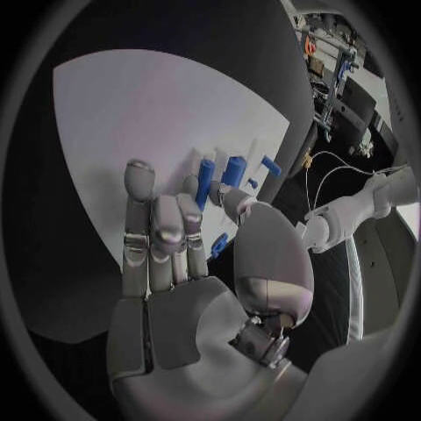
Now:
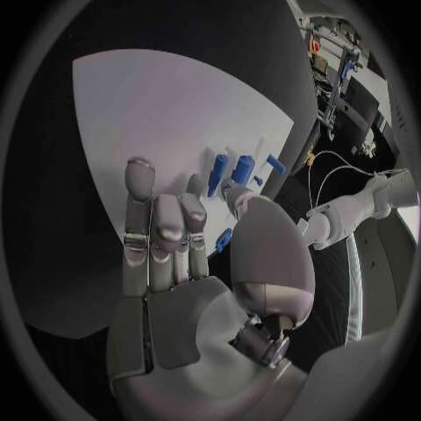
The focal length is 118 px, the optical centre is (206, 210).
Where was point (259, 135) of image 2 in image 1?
[252, 136]
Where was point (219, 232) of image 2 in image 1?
[214, 238]
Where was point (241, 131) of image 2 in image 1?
[232, 131]
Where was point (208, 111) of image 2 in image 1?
[194, 110]
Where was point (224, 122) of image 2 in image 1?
[212, 121]
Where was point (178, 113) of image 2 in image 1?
[161, 113]
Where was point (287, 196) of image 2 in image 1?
[284, 199]
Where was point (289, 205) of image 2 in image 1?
[287, 208]
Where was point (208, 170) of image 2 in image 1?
[197, 173]
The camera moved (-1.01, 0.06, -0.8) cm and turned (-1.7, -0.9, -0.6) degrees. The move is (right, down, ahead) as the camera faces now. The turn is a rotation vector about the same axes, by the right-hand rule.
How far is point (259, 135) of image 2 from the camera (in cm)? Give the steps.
In image 1: (252, 136)
Lens distortion: too large to triangulate
Depth by eye ≈ 16.4 cm
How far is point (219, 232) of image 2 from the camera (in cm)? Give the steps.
In image 1: (214, 238)
Lens distortion: too large to triangulate
Depth by eye ≈ 31.5 cm
